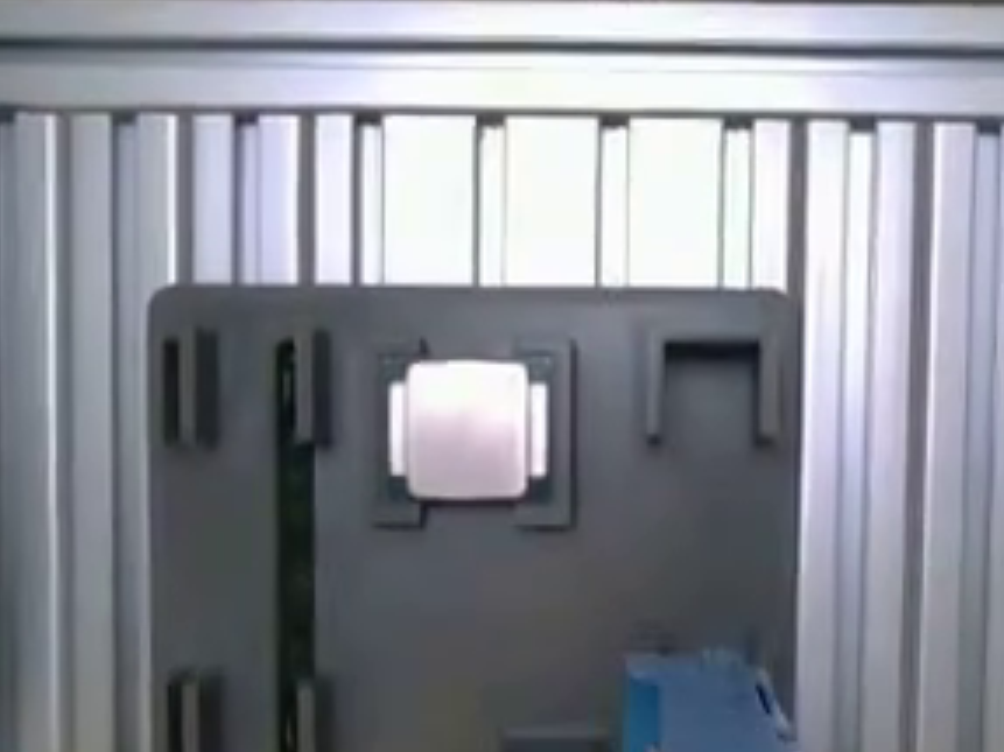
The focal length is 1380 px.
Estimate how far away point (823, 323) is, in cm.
44.1
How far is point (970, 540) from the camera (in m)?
0.445
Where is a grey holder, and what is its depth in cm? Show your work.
Pixel: (439, 501)
Edges: (155, 622), (788, 622)
Size in the image = 788 − 155 = 633 px
Real size ≈ 20.3 cm
Depth = focal length × real size / size in the image = 1380 × 20.3 / 633 = 44.3 cm
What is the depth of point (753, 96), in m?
0.436
